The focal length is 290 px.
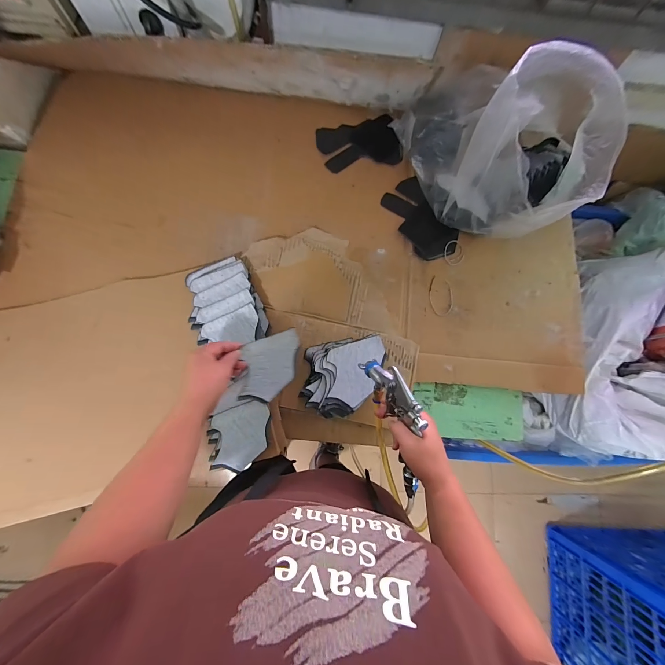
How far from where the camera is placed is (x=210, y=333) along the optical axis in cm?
52.2

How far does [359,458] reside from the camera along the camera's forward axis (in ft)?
3.651

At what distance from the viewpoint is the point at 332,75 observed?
560 mm

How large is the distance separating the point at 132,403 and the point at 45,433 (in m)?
0.135

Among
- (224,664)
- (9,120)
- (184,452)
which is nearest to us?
(224,664)

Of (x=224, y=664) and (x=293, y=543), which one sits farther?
(x=293, y=543)

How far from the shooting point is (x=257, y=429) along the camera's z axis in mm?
518

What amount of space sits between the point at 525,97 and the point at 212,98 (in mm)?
636

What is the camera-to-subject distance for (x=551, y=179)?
53.2 centimetres

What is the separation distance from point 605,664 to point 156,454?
1.656 m

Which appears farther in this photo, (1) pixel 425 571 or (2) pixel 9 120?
(2) pixel 9 120

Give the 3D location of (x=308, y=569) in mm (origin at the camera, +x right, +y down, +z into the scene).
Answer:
(-18, 173, 212)

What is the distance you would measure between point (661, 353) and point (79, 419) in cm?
123.6

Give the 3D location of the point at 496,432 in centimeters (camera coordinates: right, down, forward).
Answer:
(33.0, 20.0, 58.2)

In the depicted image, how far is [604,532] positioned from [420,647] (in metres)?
1.557

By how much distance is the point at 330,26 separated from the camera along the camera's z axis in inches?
22.21

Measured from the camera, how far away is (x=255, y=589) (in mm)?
196

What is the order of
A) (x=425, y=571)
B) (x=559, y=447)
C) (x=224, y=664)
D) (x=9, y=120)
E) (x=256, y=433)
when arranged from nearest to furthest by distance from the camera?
1. (x=224, y=664)
2. (x=425, y=571)
3. (x=256, y=433)
4. (x=9, y=120)
5. (x=559, y=447)

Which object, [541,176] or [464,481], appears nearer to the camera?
[541,176]

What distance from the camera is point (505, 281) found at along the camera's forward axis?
1.999ft

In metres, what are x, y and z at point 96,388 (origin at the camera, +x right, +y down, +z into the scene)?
(-0.457, 0.109, 0.562)

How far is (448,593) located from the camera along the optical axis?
21.8 centimetres

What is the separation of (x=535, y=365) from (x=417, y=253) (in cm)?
32.6
